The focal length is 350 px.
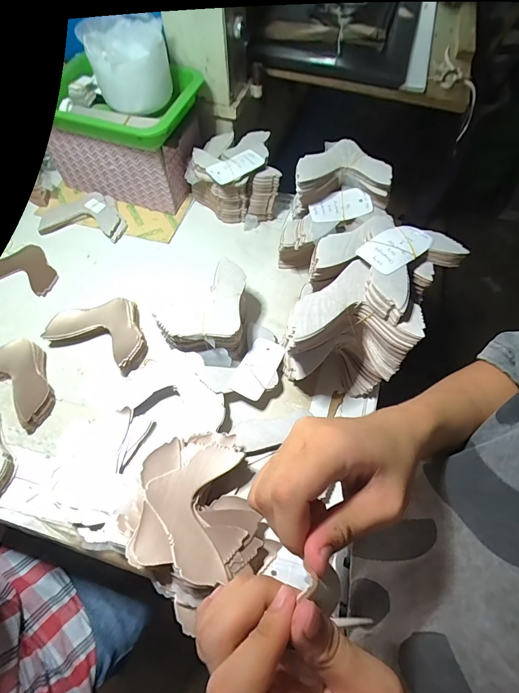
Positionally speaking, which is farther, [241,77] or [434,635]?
[241,77]

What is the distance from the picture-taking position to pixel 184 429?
0.489 meters

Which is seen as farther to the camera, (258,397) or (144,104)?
(144,104)

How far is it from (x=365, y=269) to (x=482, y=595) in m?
0.316

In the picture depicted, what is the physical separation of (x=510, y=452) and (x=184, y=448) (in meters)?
0.339

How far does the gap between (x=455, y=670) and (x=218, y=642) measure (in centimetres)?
14.8

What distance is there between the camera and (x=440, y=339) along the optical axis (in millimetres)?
1766

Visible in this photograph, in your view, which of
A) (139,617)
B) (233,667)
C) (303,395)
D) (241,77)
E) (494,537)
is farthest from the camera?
(241,77)

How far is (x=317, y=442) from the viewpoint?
20.3 centimetres

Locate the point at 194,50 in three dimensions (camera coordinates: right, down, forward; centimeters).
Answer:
(-11.2, -50.9, 59.9)

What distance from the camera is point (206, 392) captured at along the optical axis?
1.670 ft

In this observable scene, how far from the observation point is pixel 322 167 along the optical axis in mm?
528

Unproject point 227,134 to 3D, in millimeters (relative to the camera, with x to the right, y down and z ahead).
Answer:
(-63, -420, 690)

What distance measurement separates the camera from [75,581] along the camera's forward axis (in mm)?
593

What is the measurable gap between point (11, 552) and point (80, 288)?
472 millimetres

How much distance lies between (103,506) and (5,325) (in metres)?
0.373

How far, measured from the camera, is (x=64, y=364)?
22.00 inches

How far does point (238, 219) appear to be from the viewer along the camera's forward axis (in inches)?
27.87

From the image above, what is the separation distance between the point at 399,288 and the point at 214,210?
1.522 ft

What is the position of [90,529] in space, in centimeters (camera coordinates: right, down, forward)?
(-20.9, 22.6, 43.1)

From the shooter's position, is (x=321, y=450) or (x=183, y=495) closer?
(x=321, y=450)

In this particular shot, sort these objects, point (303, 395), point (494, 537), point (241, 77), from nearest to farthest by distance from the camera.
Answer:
point (494, 537), point (303, 395), point (241, 77)

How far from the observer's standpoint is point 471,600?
0.223 metres
